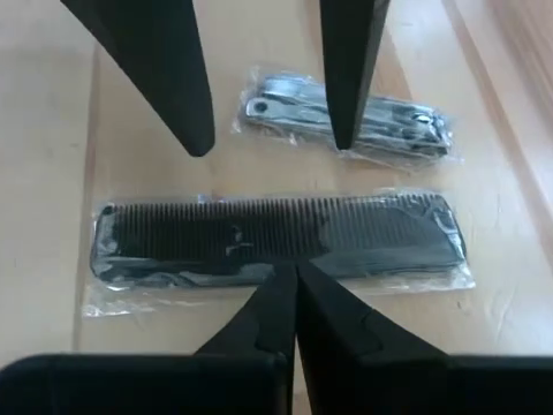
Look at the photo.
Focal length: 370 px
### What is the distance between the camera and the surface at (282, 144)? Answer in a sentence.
The distance between the lens and the surface at (282, 144) is 0.149 m.

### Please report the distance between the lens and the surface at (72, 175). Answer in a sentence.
The depth of the surface at (72, 175) is 0.130 m.

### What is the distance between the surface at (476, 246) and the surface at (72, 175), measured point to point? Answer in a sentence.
A string stretched from the surface at (476, 246) to the surface at (72, 175) would measure 0.152 m.

